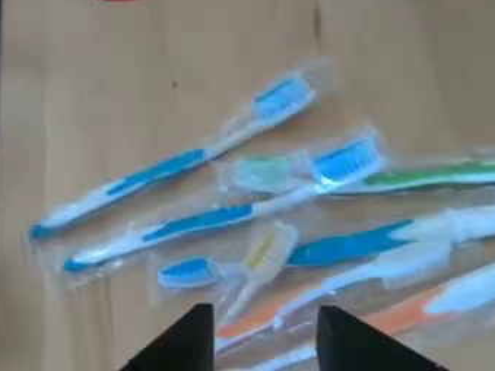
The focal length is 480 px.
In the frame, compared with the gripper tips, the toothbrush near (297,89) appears higher.
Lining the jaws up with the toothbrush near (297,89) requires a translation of 1.0 in to the right and 1.8 in up.
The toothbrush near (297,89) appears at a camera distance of 9.4 in.
